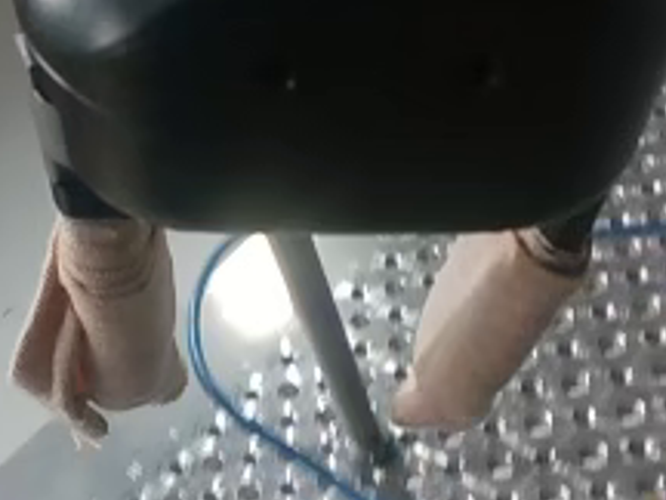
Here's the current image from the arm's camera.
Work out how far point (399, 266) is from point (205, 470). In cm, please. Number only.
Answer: 11.2
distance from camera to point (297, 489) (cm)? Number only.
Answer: 31.6
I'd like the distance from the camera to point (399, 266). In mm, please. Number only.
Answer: 375
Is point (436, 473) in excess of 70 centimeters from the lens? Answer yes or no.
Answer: no
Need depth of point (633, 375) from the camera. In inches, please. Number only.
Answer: 12.5
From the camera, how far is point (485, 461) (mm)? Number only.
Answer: 308
